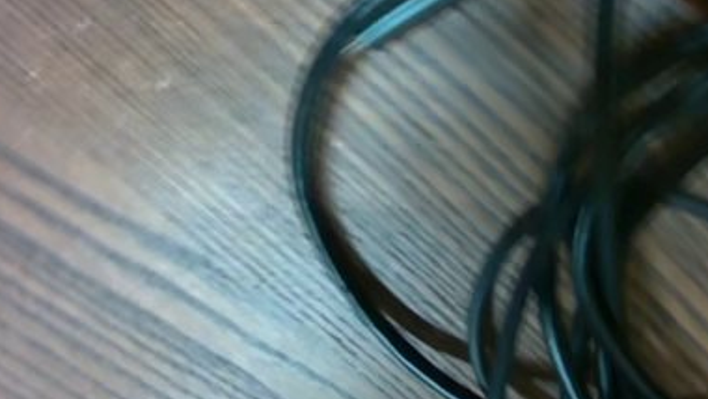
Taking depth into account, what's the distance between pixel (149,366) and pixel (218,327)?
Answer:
2.7 cm
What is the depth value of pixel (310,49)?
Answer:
13.5 cm
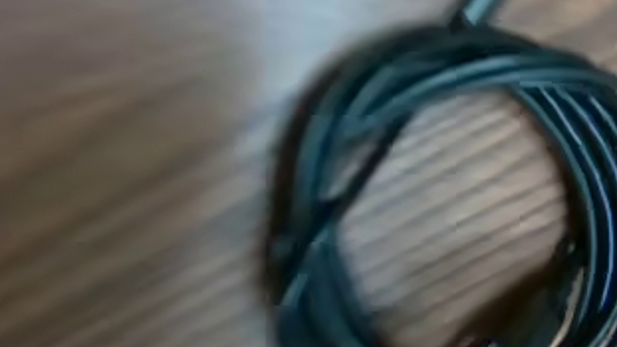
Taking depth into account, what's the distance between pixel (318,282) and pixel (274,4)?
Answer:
8.0 cm
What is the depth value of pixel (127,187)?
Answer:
19.2 cm
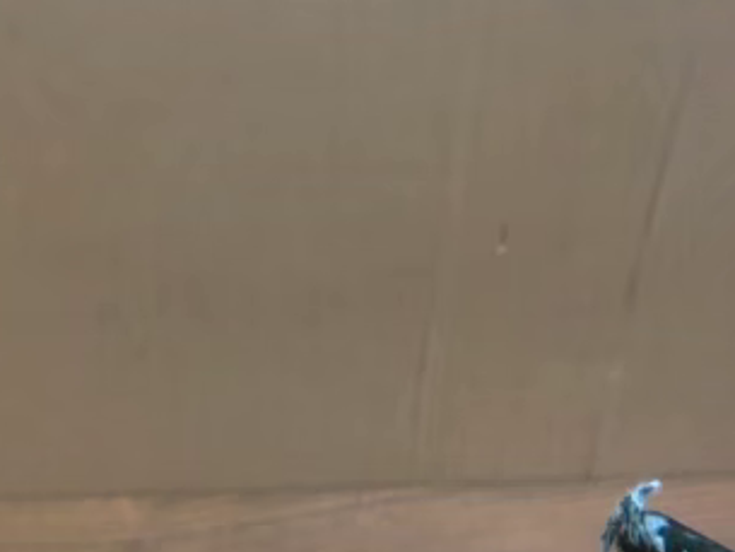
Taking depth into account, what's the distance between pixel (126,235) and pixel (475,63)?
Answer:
25.4 cm
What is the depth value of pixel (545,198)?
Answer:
55.4 cm
